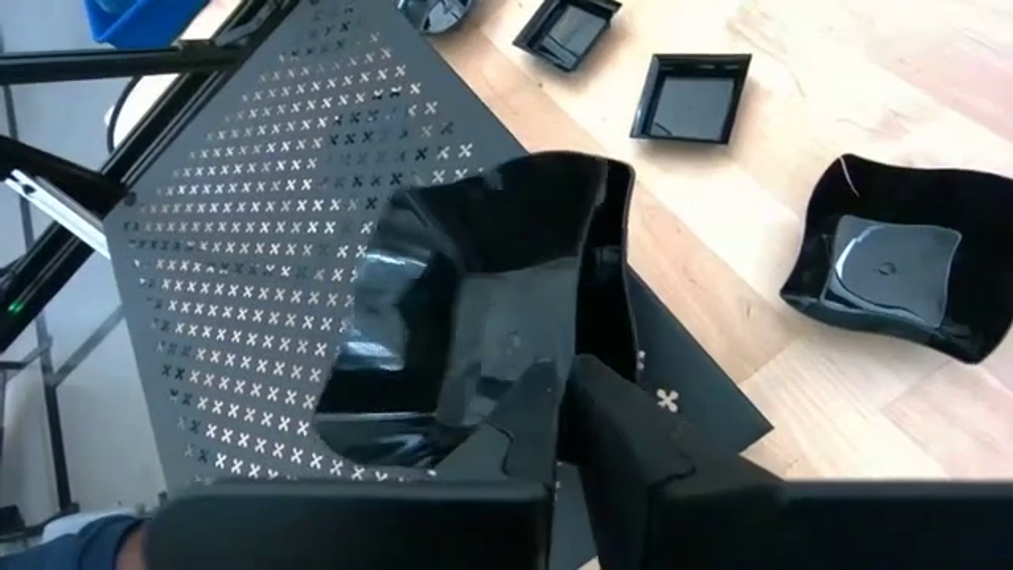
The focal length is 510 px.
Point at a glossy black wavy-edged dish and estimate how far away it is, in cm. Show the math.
Pixel: (902, 274)
Edges: (888, 333), (934, 170)
Apparent size = sqrt((934 - 888)**2 + (333 - 170)**2) = 169 px
True size ~ 8.1 cm
Distance = focal length * true size / apparent size = 510 * 8.1 / 169 = 24.4 cm
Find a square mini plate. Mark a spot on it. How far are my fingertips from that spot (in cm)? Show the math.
Where the fingertips would meet: at (559, 375), depth ~ 10.9 cm
Square mini plate: at (687, 108), depth ~ 32.9 cm
Ahead = object depth - fingertip depth = 32.9 - 10.9 = 22.0 cm
Right of the fingertips ~ 10.4 cm
Down from the fingertips ~ -13.4 cm
Straight-line distance = sqrt(ahead**2 + right**2 + down**2) = sqrt(22.0**2 + 10.4**2 + (-13.4)**2) = 27.8 cm
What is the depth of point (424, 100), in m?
0.232
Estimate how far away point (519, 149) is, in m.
0.203
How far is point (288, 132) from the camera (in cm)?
26.9
